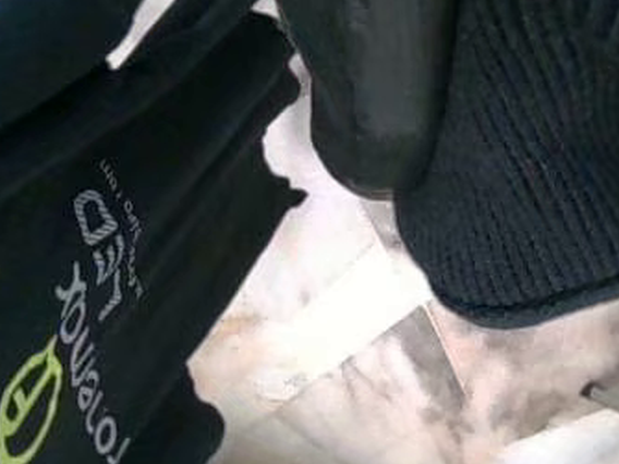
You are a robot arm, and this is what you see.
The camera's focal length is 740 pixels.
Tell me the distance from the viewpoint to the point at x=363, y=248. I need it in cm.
107.2 centimeters
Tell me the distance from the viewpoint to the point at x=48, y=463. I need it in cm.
49.1 centimeters
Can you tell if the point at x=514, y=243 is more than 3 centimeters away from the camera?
yes
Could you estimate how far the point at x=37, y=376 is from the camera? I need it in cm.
48.0 centimeters
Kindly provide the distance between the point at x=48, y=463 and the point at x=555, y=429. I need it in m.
0.873 meters
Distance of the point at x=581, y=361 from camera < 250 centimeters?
yes
